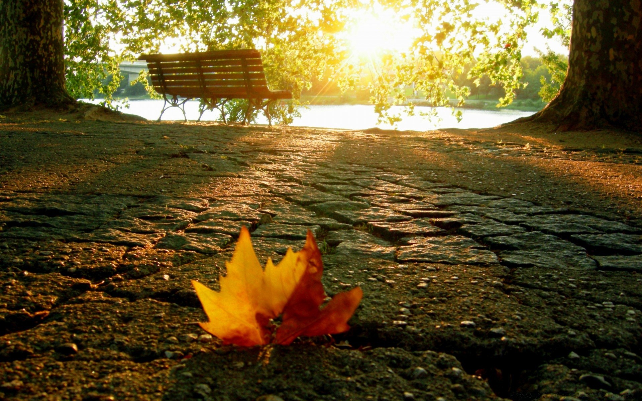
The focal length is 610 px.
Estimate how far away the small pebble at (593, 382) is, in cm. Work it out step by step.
Edge pixels: (578, 378), (611, 385)
Actual span ≈ 2.7 cm
Span in pixels = √((611 − 578)² + (385 − 378)²) = 34 px
Depth = focal length × actual span ÷ span in pixels = 610 × 2.7 ÷ 34 = 48.4 cm
